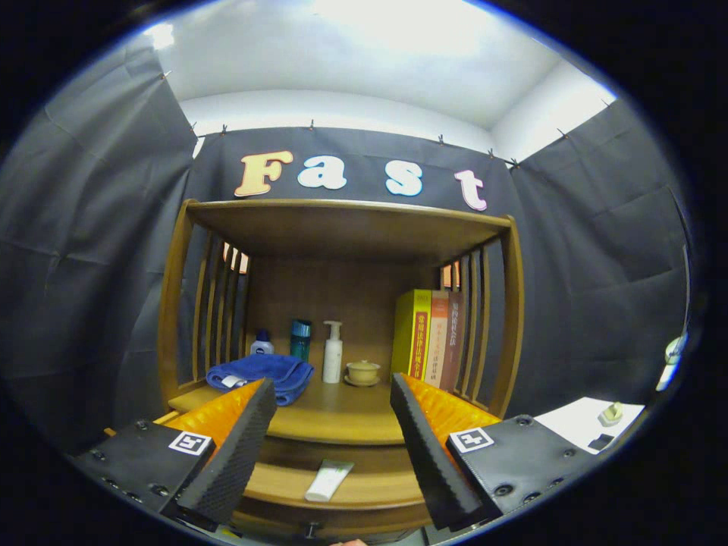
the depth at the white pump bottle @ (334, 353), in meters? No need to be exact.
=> 0.62
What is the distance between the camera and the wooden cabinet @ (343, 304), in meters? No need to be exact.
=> 0.70
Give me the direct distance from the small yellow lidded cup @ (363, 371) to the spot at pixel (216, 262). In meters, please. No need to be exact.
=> 0.46
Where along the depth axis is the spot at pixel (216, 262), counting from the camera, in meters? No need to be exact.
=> 0.48
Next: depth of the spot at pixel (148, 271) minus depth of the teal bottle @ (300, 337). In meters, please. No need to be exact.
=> 0.13
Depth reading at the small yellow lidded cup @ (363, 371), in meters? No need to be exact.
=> 0.57
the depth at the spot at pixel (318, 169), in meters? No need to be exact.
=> 1.09
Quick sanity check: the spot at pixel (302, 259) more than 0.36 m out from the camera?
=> yes
